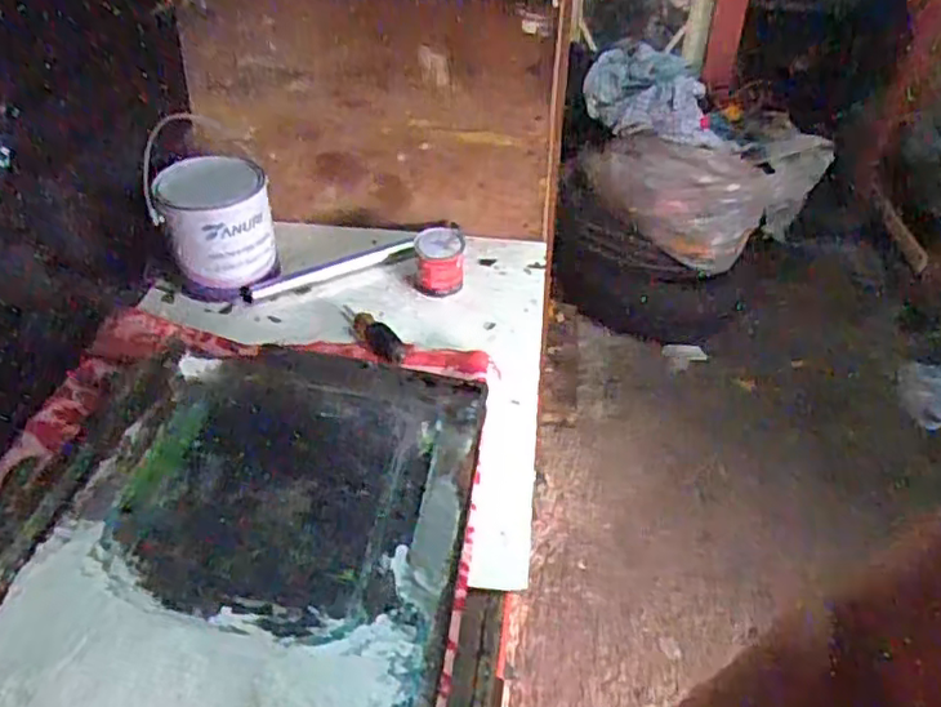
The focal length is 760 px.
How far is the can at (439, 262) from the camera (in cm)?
109.3
